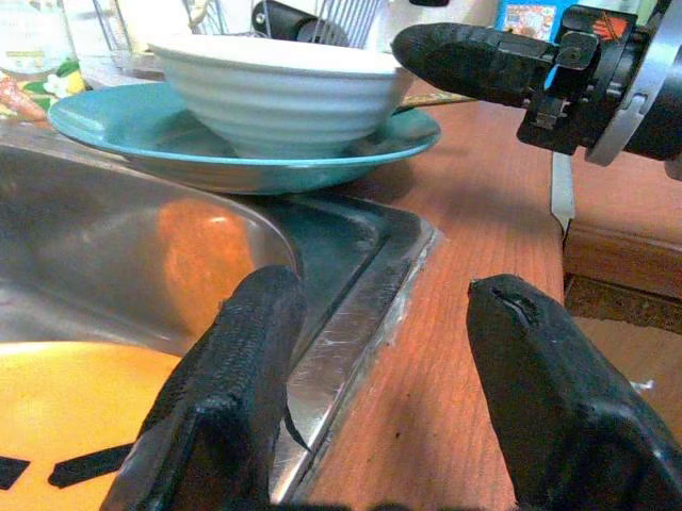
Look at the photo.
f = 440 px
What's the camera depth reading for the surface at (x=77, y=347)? 0.312 m
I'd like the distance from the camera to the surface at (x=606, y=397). 0.061 m
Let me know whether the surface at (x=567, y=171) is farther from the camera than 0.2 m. Yes
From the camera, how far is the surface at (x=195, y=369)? 0.065 m
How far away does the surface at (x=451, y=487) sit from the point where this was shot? 0.120 m
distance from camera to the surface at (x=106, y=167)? 0.284 m
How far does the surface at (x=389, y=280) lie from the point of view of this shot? 0.188 m
